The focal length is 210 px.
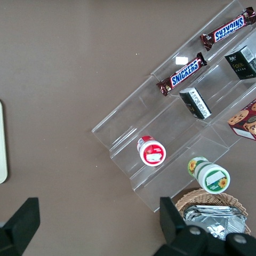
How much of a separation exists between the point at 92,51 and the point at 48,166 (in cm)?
34.8

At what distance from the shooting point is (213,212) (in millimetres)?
593

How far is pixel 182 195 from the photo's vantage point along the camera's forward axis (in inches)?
25.39

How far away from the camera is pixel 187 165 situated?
494 mm

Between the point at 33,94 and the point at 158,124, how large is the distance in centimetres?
35.7

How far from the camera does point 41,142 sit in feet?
1.953

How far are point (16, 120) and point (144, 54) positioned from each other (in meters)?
0.400

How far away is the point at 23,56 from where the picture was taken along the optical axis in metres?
0.557

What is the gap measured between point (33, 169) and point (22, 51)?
1.090 ft

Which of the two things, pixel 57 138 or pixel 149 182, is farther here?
pixel 57 138

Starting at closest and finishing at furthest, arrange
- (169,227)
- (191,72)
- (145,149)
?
(169,227) < (145,149) < (191,72)

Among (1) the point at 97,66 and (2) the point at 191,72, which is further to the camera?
(1) the point at 97,66

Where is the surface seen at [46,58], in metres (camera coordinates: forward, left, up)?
(0.560, 0.222, 0.189)

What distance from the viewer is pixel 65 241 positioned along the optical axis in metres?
0.646

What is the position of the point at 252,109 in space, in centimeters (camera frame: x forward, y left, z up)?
(41.3, -23.0, 3.4)

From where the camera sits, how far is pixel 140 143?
46.8cm

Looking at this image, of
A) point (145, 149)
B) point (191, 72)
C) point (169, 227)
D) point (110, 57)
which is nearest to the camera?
point (169, 227)

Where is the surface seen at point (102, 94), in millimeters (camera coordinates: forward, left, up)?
(585, 72, 94)

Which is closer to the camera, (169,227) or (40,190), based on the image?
(169,227)

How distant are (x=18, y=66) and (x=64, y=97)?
0.147 m

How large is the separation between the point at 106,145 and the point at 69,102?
0.159 meters

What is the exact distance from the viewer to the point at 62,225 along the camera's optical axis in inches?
25.11

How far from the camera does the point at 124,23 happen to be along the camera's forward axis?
0.560 meters
